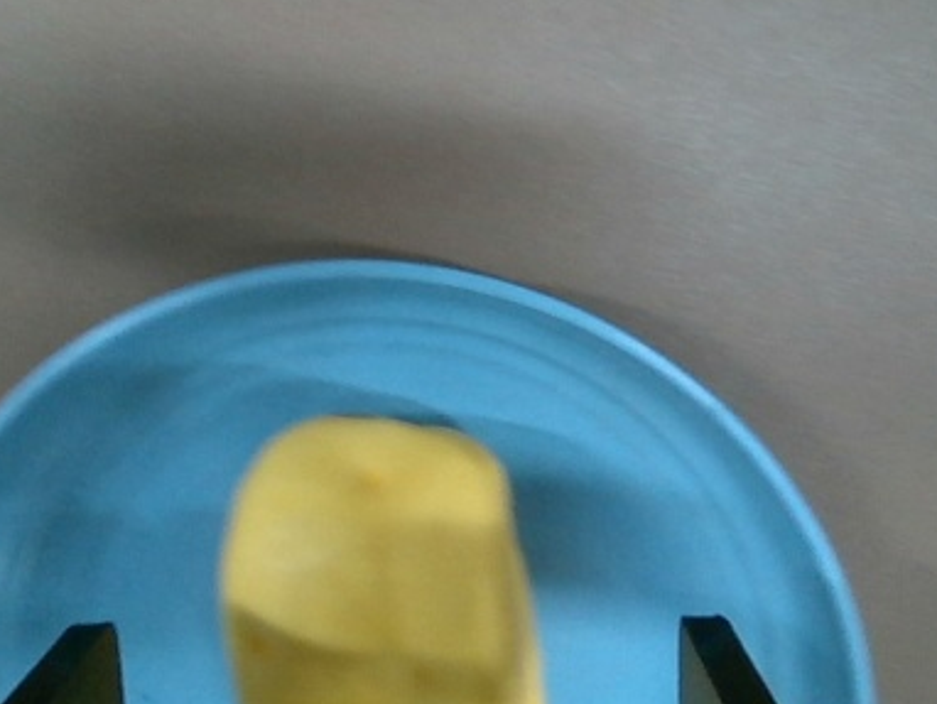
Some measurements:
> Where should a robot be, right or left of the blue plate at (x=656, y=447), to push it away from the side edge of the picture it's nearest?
right
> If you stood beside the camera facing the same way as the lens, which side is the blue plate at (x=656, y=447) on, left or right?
right
